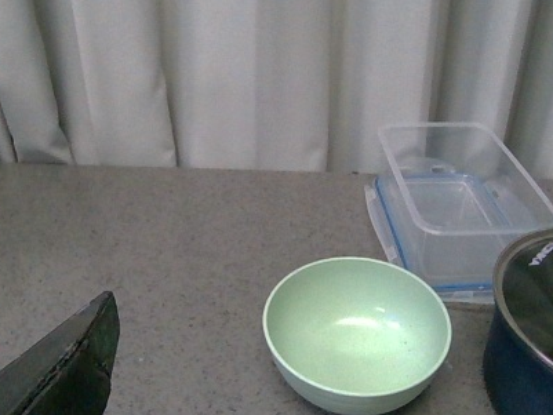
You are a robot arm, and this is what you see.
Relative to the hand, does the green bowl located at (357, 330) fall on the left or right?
Right!
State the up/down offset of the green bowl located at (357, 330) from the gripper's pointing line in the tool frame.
Target offset 25.6 cm down.
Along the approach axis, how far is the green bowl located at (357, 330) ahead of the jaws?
Roughly 24.9 cm.
